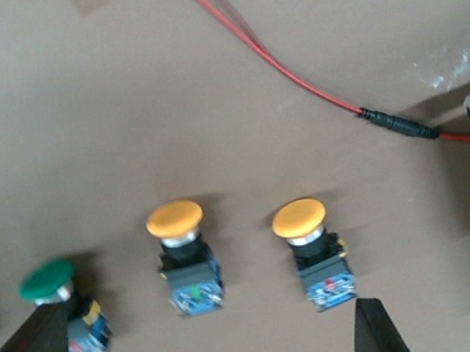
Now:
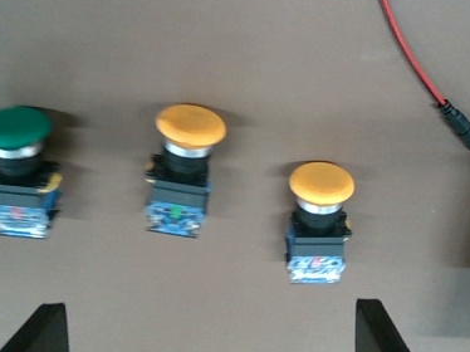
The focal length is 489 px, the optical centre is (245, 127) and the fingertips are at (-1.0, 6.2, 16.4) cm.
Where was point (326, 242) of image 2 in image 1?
[327, 264]
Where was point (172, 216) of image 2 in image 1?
[195, 297]
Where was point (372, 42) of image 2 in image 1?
[280, 93]
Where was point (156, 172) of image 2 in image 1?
[166, 268]
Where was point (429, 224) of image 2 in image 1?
[414, 211]
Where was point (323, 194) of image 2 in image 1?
[300, 225]
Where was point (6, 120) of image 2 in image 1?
[40, 275]
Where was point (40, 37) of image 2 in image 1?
[40, 202]
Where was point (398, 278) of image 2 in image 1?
[419, 269]
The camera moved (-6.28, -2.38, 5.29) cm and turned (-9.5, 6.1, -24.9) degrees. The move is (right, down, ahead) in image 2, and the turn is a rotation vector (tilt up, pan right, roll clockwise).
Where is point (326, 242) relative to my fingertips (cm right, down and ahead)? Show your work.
Match in image 1: (327, 264)
Lens distortion: small
Without the rotation = (327, 264) rotated by (9.5, -6.1, 24.9) degrees = (228, 191)
Shift in x = 228 - 326 = -98 px
Pixels from centre = 228 - 245 = -17 px
Depth = (focal length * move right - pixels from centre * move ahead) / shift = (489 * (-6.28) - (-17) * 5.29) / (-98) = (-3070.92 - (-89.93)) / (-98) = -2980.99 / (-98) = 30.4 cm
Right of the camera = (x - centre x) * depth / focal length = (326 - 245) * 30.4 / 489 = 5.0 cm
Down from the camera = (y - centre y) * depth / focal length = (242 - 127) * 30.4 / 489 = 7.1 cm
Offset = (right, down, depth) - fingertips = (5.0, 7.1, 30.4) - (-1.0, 6.2, 16.4) = (6.0, 0.9, 14.0) cm
Between the fingers? no
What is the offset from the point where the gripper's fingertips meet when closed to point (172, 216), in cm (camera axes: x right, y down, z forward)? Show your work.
Match in image 1: (195, 297)
Lens distortion: small
Without the rotation = (195, 297) rotated by (9.5, -6.1, 24.9) degrees = (97, 169)
Shift in x = 97 - 172 = -75 px
Pixels from centre = 97 - 245 = -148 px
Depth = (focal length * move right - pixels from centre * move ahead) / shift = (489 * (-6.28) - (-148) * 5.29) / (-75) = (-3070.92 - (-782.92)) / (-75) = -2288 / (-75) = 30.5 cm
Right of the camera = (x - centre x) * depth / focal length = (172 - 245) * 30.5 / 489 = -4.6 cm
Down from the camera = (y - centre y) * depth / focal length = (216 - 127) * 30.5 / 489 = 5.6 cm
Offset = (right, down, depth) - fingertips = (-4.6, 5.6, 30.5) - (-1.0, 6.2, 16.4) = (-3.6, -0.6, 14.1) cm
Between the fingers? no
